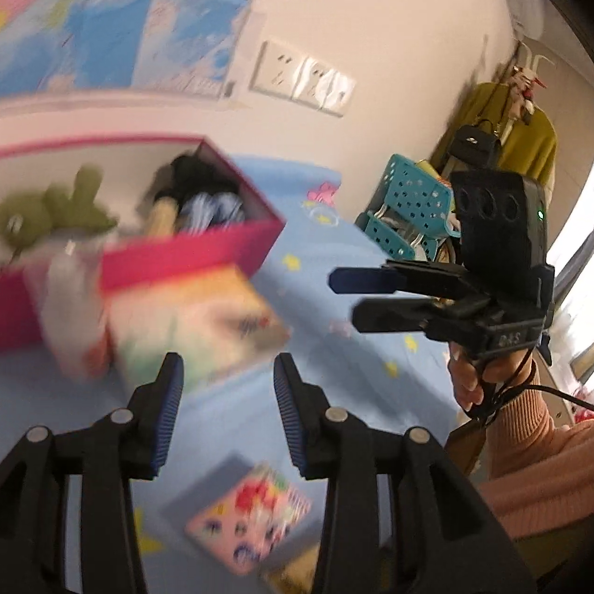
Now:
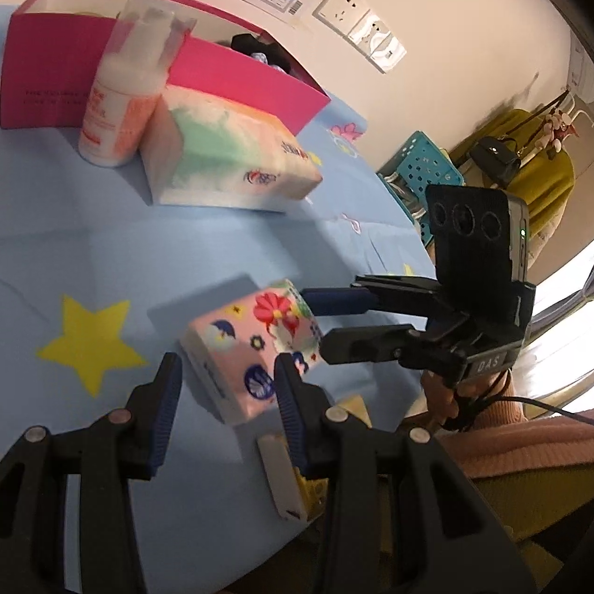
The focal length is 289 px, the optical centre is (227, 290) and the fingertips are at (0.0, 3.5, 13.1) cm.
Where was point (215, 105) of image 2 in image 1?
[161, 315]
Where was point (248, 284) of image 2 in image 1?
[236, 467]
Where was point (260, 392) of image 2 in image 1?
[246, 561]
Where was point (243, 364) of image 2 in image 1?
[230, 549]
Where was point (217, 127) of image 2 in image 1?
[168, 344]
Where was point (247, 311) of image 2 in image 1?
[229, 506]
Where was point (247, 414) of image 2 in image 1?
[240, 571]
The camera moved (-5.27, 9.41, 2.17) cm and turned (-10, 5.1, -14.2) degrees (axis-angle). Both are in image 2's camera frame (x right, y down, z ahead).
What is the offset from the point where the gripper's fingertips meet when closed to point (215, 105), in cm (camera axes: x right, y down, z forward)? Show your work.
In image 1: (161, 315)
Lens distortion: too large to triangulate
Depth ≈ 17.0 cm
Right of the camera ≈ -0.8 cm
Down from the camera ≈ -12.7 cm
Offset = (right, down, depth) - fingertips = (-0.8, -12.7, 17.0) - (0.0, 3.5, 13.1) = (-0.8, -16.2, 3.9) cm
Between the fingers? no
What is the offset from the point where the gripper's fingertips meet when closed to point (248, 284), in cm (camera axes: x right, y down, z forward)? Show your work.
In image 1: (236, 467)
Lens distortion: too large to triangulate
Depth ≈ 18.7 cm
Right of the camera = (x - centre x) · depth / focal length = (248 - 227) · 18.7 / 289 = 1.4 cm
Down from the camera = (y - centre y) · depth / focal length = (284 - 290) · 18.7 / 289 = -0.4 cm
Offset = (right, down, depth) - fingertips = (1.4, -0.4, 18.7) - (0.0, 3.5, 13.1) = (1.4, -3.9, 5.6) cm
Between the fingers? no
